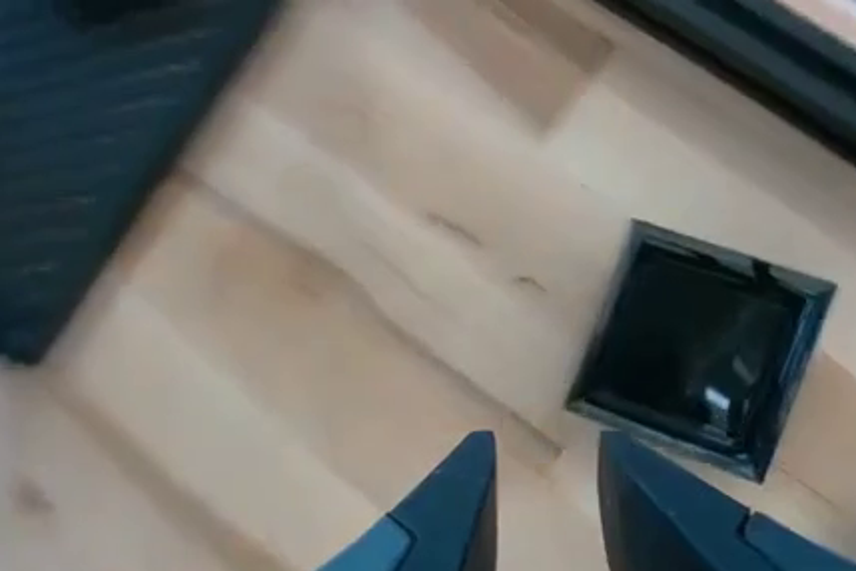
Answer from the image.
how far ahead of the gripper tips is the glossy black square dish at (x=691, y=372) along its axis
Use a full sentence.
Only counting the approach direction, the glossy black square dish at (x=691, y=372) is forward of the fingertip plane by 93 millimeters.
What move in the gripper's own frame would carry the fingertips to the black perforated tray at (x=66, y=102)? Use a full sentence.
To touch the black perforated tray at (x=66, y=102), the robot must shift its gripper 187 millimeters left, 59 millimeters up and 185 millimeters forward.
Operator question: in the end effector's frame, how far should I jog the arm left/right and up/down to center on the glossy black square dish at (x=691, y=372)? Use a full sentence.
Aligning the claw with the glossy black square dish at (x=691, y=372) in the gripper's own frame takes 49 millimeters right and 21 millimeters down.
